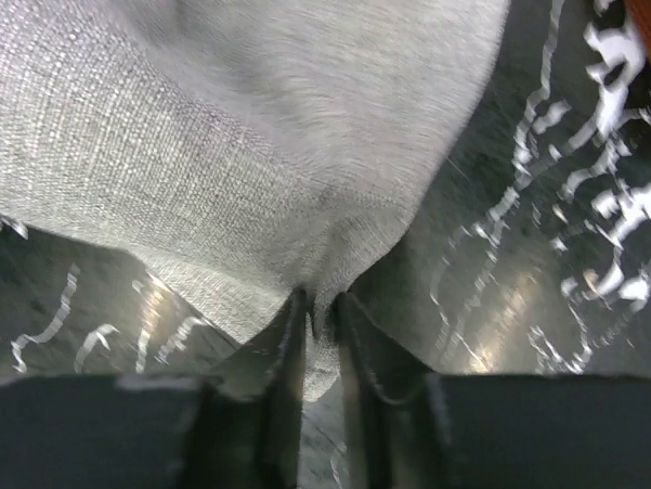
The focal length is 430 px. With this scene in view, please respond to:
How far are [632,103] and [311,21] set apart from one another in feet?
0.346

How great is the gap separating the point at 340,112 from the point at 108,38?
0.066m

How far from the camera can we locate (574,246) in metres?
0.146

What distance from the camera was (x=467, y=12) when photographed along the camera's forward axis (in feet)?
0.418

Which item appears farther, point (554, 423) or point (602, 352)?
point (602, 352)

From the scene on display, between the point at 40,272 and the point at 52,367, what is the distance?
0.038 m

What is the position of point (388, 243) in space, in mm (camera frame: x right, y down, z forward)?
(21, 0, 142)

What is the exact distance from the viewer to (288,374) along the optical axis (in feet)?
0.267

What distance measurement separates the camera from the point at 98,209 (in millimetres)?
116

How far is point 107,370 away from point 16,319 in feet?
0.124

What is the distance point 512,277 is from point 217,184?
4.12 inches

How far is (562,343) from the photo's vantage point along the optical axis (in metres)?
0.154

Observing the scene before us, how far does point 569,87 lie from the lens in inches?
5.28

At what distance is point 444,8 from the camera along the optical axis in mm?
127

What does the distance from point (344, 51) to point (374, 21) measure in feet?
0.041

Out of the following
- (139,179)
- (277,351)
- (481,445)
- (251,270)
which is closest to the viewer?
(481,445)

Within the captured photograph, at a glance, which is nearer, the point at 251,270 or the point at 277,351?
the point at 277,351

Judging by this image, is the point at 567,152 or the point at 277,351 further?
the point at 567,152

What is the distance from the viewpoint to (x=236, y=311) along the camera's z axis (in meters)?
0.150

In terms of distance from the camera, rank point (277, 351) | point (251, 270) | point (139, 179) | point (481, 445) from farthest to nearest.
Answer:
point (251, 270), point (139, 179), point (277, 351), point (481, 445)

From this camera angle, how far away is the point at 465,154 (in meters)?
0.139

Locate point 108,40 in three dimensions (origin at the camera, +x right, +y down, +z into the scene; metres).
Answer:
(-0.053, -0.050, 0.103)

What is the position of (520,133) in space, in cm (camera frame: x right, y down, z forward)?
(6.4, -3.6, 13.8)
